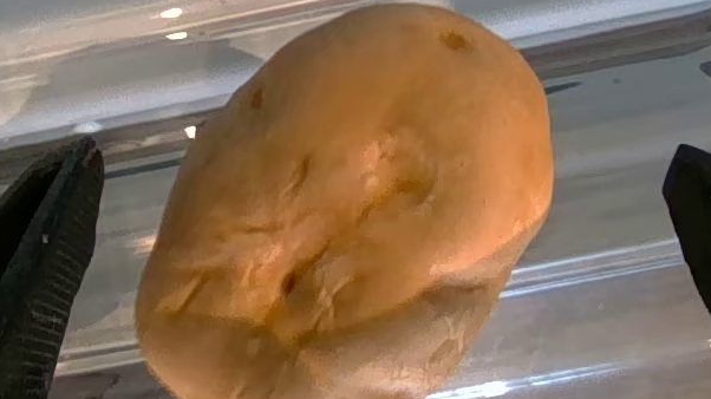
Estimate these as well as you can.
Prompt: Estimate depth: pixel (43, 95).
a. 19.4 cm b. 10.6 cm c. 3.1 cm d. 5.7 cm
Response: a

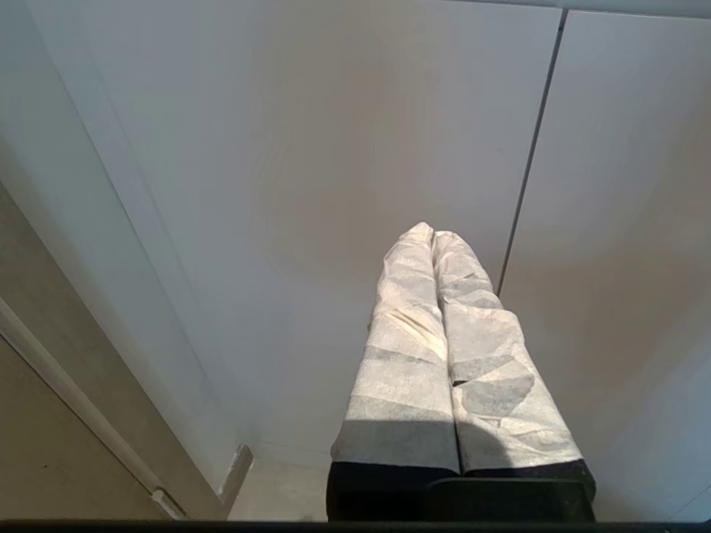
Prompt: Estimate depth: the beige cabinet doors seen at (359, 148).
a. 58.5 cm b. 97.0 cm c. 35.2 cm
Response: a

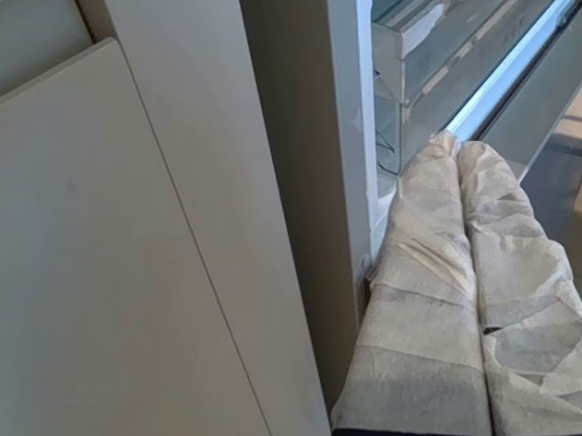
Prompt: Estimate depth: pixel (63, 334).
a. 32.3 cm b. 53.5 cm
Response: a

